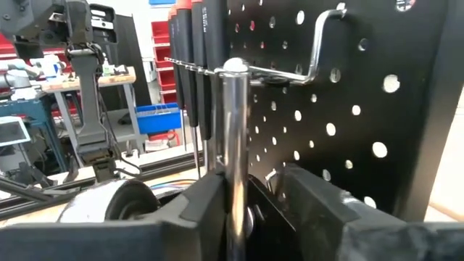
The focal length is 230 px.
1. The gripper tips — how far from the shiny steel shaft located at (233,145) (inches)? A rough figure will do.
About 1 inch straight-line.
